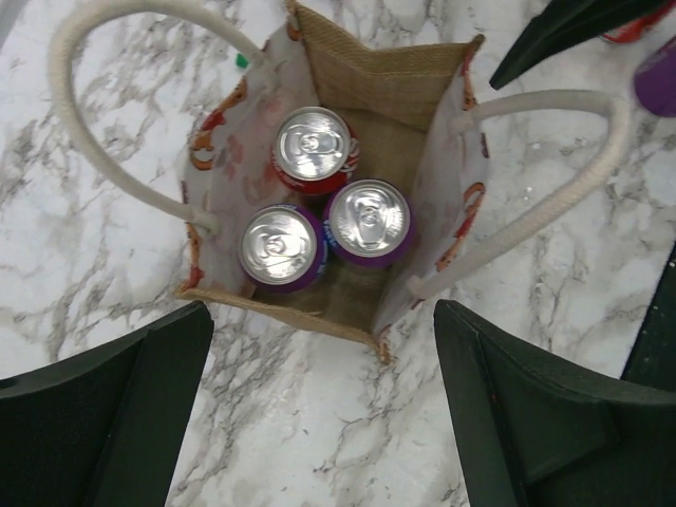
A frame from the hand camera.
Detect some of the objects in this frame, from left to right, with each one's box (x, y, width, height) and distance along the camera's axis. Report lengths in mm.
burlap tote bag: [50, 0, 581, 362], 349 mm
purple soda can: [239, 204, 89, 90], 284 mm
red soda can: [271, 107, 88, 88], 289 mm
purple soda can: [324, 180, 90, 88], 283 mm

